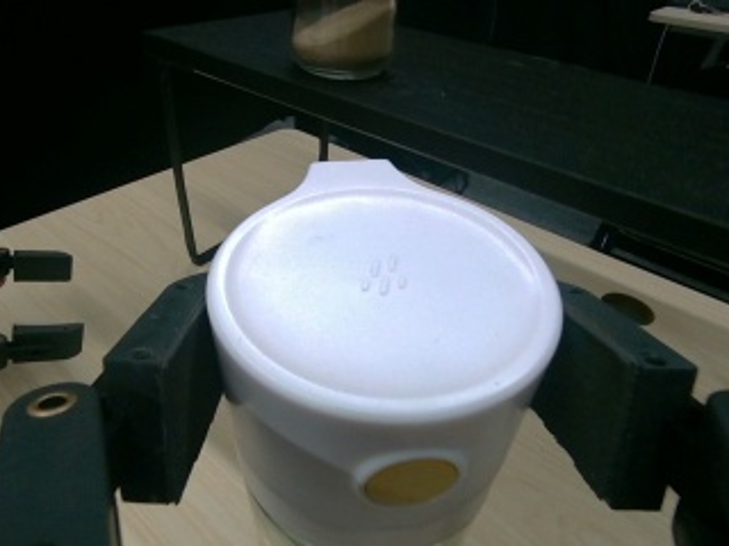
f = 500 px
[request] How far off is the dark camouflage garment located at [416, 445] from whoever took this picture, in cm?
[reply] I can't find the dark camouflage garment in this picture.
[request] Locate the white lid with one point.
[reply] [381, 299]
